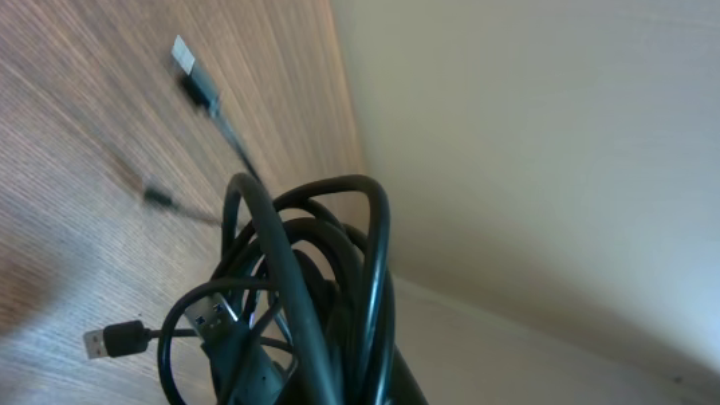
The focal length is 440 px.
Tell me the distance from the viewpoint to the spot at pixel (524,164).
The spot at pixel (524,164) sits about 0.544 m away.
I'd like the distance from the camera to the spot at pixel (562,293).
The depth is 0.777 m.
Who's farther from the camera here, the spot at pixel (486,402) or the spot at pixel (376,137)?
That would be the spot at pixel (486,402).
